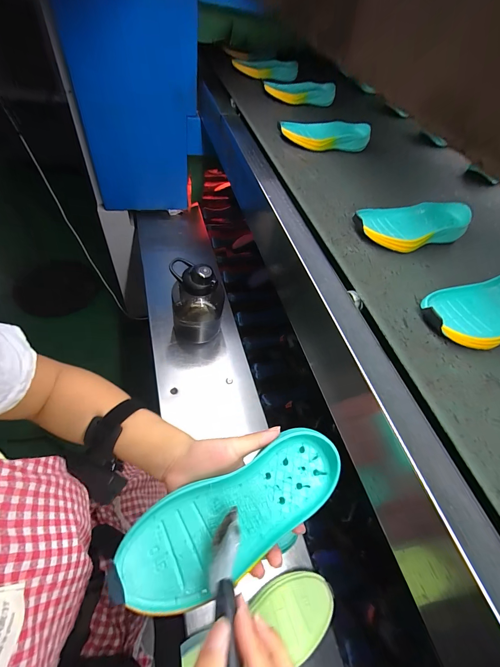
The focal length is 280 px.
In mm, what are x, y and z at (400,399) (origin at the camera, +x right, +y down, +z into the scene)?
(150, 66, 284)

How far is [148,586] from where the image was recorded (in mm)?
233

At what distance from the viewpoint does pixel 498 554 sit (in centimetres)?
21.9

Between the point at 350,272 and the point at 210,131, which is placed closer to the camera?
the point at 350,272

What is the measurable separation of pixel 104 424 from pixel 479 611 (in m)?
0.71

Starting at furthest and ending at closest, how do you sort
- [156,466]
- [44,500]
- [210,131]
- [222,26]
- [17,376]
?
1. [210,131]
2. [222,26]
3. [156,466]
4. [17,376]
5. [44,500]

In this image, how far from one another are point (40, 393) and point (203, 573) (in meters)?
0.24

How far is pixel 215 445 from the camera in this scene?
0.949ft

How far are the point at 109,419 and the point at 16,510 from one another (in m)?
0.11

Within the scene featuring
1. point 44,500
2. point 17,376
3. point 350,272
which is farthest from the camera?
point 350,272

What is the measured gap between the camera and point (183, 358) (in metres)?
0.76

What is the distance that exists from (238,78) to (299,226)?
0.74m

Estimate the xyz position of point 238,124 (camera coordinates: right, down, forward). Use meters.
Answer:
(-0.026, -0.473, 0.644)

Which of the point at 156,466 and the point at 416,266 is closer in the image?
the point at 156,466

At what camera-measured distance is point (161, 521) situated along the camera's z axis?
0.844 ft

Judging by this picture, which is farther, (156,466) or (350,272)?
(350,272)

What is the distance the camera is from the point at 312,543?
0.67 metres

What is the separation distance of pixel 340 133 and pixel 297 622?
36.86 inches

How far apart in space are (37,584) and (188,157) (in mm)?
1107

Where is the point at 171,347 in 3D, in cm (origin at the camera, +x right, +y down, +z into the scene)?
(-21.1, 3.8, 76.3)

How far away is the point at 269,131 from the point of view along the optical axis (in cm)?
63.5

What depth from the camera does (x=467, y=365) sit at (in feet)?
1.10

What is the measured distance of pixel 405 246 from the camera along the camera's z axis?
436mm
